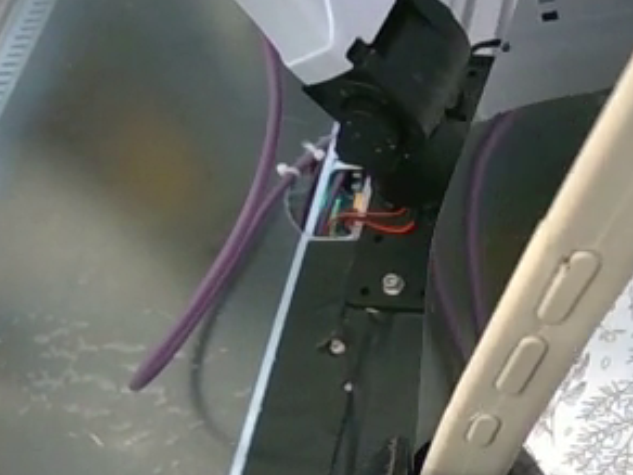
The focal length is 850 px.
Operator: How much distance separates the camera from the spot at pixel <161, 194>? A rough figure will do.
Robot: 69 cm
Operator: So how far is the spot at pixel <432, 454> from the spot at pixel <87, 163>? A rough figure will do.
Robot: 67 cm
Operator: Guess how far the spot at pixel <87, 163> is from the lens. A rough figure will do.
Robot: 75 cm
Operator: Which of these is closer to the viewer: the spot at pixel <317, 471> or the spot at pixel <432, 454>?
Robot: The spot at pixel <432, 454>
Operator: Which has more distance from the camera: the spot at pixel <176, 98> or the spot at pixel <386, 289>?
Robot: The spot at pixel <176, 98>
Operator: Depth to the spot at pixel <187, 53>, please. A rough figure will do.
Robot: 77 cm
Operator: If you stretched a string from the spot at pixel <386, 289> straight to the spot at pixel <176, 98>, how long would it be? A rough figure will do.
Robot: 29 cm
